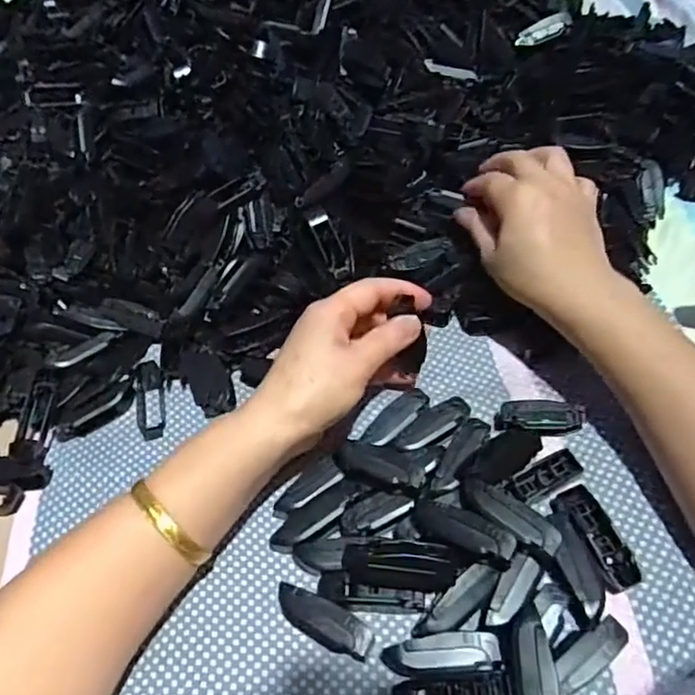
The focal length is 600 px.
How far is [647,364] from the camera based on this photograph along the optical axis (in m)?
0.33

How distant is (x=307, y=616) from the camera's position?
1.002 feet

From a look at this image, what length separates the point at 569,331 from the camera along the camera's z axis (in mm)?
346

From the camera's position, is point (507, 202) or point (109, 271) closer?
point (507, 202)

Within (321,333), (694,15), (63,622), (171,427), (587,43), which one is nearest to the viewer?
(63,622)

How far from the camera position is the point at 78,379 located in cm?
40.5

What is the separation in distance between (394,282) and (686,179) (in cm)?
28.1

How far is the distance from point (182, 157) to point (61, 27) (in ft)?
0.65

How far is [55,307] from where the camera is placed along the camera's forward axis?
43.9 cm

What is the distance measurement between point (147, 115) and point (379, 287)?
0.24m

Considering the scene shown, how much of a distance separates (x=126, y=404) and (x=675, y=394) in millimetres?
336

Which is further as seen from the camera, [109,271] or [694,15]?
[694,15]

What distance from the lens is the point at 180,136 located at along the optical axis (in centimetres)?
44.8

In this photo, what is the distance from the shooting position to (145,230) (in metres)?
0.45

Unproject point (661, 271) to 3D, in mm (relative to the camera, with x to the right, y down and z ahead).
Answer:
(228, -55, 436)

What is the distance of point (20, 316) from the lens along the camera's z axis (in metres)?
0.40

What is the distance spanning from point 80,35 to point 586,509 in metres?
0.54

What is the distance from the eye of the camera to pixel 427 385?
1.296 feet

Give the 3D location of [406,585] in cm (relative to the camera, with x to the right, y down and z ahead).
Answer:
(3.0, 12.0, 30.4)

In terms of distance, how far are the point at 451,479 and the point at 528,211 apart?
0.16 m

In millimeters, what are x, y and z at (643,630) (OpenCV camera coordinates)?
(147, 140, 297)

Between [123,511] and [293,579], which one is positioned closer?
[123,511]

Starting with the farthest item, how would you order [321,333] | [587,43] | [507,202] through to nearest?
[587,43] → [507,202] → [321,333]
